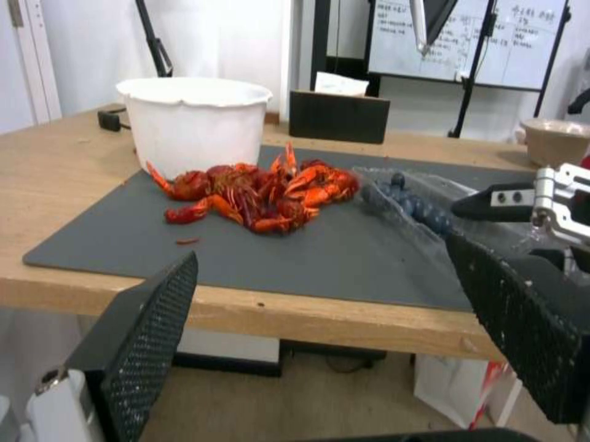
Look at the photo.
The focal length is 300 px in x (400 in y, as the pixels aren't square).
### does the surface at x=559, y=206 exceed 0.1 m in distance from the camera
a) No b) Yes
b

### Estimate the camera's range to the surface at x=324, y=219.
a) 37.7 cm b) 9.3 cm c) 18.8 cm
a

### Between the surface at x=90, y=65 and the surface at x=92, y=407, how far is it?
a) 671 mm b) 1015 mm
b

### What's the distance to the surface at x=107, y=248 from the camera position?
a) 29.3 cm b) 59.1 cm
a

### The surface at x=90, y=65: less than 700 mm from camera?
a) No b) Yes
a

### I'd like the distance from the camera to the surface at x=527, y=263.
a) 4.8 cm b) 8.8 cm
b

